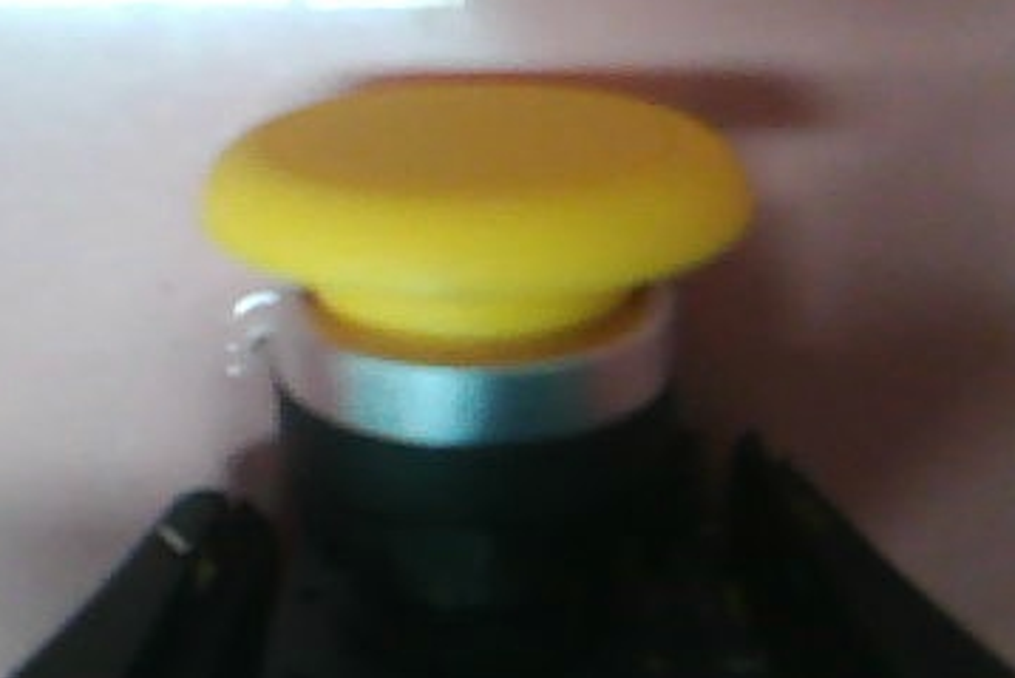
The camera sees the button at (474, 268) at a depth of 9 centimeters.
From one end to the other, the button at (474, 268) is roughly 4 centimeters.
